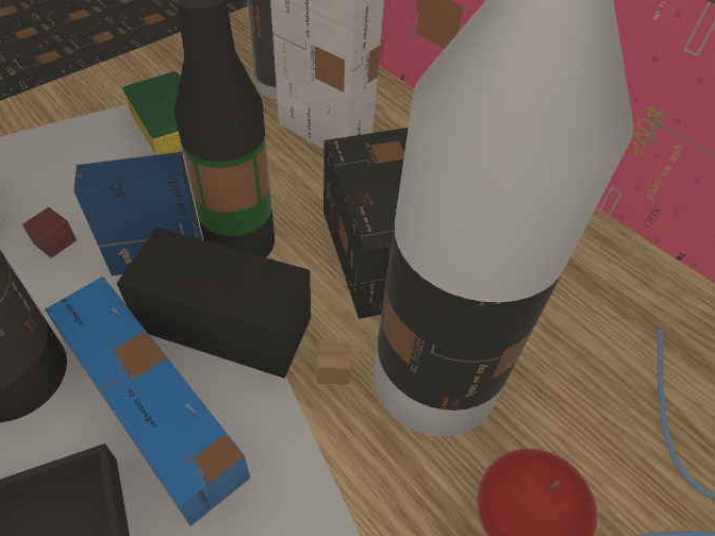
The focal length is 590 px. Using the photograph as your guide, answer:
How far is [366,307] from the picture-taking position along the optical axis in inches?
17.58

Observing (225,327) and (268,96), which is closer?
(225,327)

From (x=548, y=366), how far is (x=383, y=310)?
15.5 centimetres

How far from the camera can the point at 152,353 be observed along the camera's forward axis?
382 millimetres

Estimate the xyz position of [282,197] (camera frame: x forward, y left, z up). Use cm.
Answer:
(53.7, 6.9, 6.5)

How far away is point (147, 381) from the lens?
36.9cm

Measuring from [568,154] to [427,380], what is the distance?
6.76 inches

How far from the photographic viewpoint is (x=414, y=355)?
0.338 meters

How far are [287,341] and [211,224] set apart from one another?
0.116m

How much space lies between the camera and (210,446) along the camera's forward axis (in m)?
0.345

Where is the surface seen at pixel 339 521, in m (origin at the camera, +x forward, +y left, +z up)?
(0.362, 0.011, -0.156)

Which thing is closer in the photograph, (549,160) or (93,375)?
(549,160)

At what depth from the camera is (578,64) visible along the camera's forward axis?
205 mm

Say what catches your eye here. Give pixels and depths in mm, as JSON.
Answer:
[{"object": "box", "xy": [134, 203], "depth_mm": 416}, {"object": "cube", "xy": [49, 232], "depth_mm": 463}, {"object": "block", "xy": [333, 361], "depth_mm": 406}]

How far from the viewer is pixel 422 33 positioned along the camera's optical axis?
2.192ft

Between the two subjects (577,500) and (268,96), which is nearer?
(577,500)

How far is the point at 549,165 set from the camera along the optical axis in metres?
0.218

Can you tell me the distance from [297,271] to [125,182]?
137 millimetres
